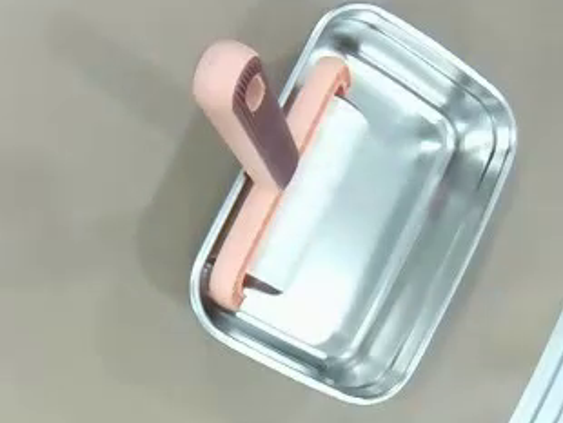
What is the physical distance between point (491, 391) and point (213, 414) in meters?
0.185

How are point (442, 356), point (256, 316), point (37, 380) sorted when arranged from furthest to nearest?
point (442, 356) → point (256, 316) → point (37, 380)

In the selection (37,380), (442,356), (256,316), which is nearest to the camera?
(37,380)

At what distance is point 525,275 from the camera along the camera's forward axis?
1.369ft

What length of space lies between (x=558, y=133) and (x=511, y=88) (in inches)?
1.86

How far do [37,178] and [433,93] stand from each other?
22.8 centimetres

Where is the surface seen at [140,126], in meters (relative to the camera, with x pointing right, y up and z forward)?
(-0.074, 0.047, 0.348)

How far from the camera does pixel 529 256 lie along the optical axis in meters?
0.418

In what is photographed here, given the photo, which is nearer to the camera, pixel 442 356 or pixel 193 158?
pixel 193 158

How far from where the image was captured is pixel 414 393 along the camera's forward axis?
39.4 cm

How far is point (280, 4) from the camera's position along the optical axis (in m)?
0.371

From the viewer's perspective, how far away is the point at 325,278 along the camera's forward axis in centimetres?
37.6

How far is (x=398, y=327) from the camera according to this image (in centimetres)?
35.7

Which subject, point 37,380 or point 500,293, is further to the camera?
point 500,293

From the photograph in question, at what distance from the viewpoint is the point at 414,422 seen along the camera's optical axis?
394 mm

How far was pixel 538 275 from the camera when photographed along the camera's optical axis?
1.379 feet

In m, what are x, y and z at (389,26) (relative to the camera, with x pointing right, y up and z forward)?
(0.057, 0.096, 0.331)

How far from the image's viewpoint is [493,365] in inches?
16.15

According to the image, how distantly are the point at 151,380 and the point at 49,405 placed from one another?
0.192 ft

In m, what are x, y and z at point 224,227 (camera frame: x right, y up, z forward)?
(-0.027, -0.008, 0.313)

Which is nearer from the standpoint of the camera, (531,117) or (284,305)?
(284,305)

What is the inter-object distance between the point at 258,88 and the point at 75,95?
0.156 meters

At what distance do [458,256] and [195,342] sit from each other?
0.150 meters
